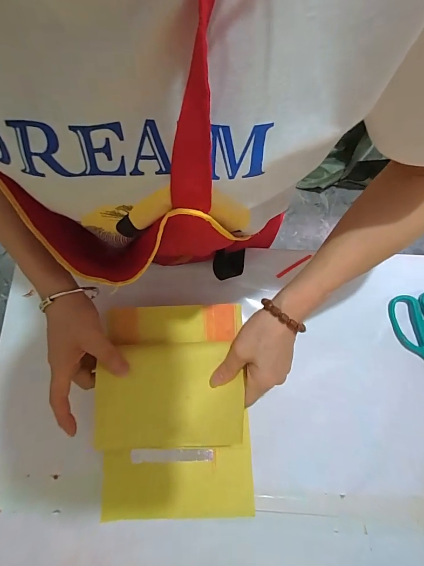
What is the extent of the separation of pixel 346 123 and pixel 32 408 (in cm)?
44.0

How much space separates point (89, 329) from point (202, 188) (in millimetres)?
205

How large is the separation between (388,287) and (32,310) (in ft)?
1.986

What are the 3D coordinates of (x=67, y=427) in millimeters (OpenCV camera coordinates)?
(-138, 138, 297)

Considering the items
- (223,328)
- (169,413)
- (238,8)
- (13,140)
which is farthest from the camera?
(223,328)

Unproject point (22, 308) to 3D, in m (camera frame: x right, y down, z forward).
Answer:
(-0.258, 0.034, 0.422)

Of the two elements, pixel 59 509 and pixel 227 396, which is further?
pixel 59 509

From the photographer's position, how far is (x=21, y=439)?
37.4 centimetres

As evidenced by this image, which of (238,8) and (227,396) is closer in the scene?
(238,8)

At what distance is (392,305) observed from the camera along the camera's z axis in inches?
16.39

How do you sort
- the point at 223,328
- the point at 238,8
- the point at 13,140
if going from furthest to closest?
1. the point at 223,328
2. the point at 13,140
3. the point at 238,8

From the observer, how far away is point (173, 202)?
0.632 ft

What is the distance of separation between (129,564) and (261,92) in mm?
479

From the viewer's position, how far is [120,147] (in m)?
0.170

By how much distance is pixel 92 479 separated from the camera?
37.8 cm

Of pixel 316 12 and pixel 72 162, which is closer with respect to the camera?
pixel 316 12

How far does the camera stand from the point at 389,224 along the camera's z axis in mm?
280

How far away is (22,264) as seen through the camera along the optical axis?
0.312m

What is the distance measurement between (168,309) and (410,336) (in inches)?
12.44

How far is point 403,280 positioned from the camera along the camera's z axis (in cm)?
57.7

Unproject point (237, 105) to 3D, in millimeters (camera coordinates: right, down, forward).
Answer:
(13, -87, 151)

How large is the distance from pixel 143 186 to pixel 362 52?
0.130 metres

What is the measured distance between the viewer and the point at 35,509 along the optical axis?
367 millimetres
